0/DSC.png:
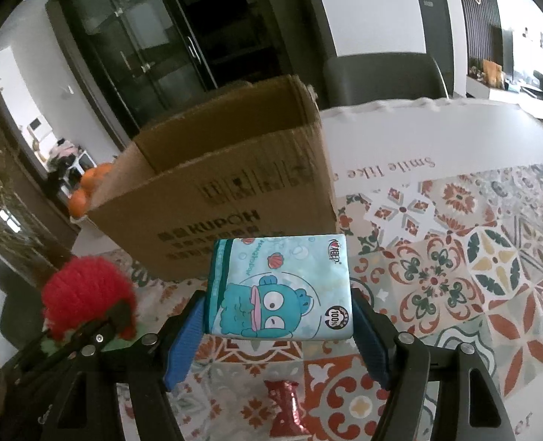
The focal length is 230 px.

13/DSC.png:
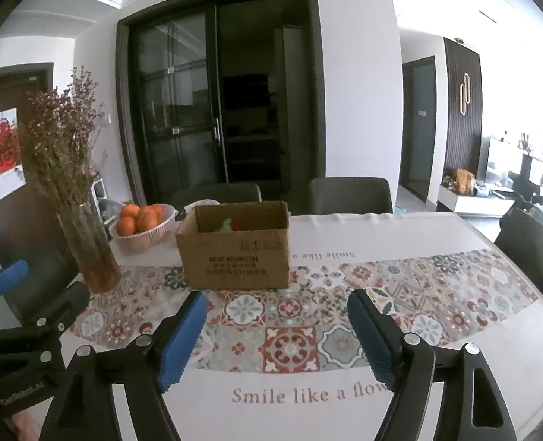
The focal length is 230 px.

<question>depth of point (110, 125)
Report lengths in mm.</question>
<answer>1430 mm or so.</answer>
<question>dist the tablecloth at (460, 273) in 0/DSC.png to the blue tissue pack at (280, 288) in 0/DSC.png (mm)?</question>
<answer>Best guess: 201 mm.</answer>
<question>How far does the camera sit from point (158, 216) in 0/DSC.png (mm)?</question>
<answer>The depth is 182 mm.</answer>
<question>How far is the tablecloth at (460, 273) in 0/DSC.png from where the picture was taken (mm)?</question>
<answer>Estimated at 171 mm.</answer>
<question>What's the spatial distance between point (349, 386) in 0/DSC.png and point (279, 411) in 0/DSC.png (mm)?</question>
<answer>That's roughly 62 mm.</answer>
